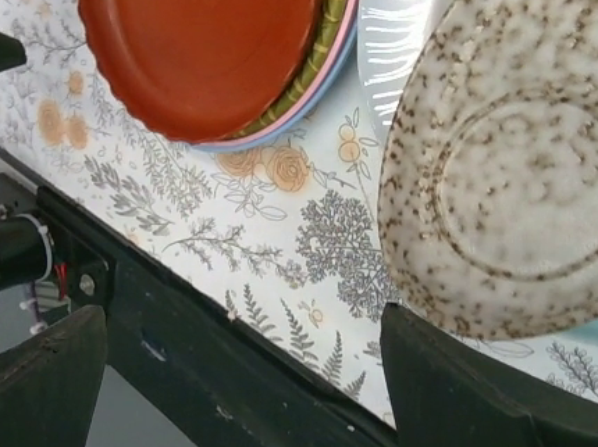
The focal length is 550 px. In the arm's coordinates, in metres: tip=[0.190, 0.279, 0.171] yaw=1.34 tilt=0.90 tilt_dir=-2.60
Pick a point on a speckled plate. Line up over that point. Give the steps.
Speckled plate: at (536, 181)
Going straight down, the gripper lands at: (388, 254)
Offset right in the picture ≈ 0.043 m
Offset up in the picture ≈ 0.030 m
Picture right, in the arm's axes = (cos(yaw), sin(yaw)) = (cos(1.34), sin(1.34)) = (0.229, 0.973)
Picture up, in the arm's axes = (-sin(yaw), cos(yaw)) = (-0.973, 0.229)
Move = offset right * picture right + offset up * picture up = 0.043 * (0.229, 0.973) + 0.030 * (-0.973, 0.229) = (-0.019, 0.049) m
Goal = tip + move = (0.190, 0.279) + (-0.019, 0.049) = (0.171, 0.328) m
Distance to move = sqrt((-0.019)^2 + 0.049^2) = 0.053 m
Lined up already (within 0.02 m)? 0.053 >= 0.02, so no
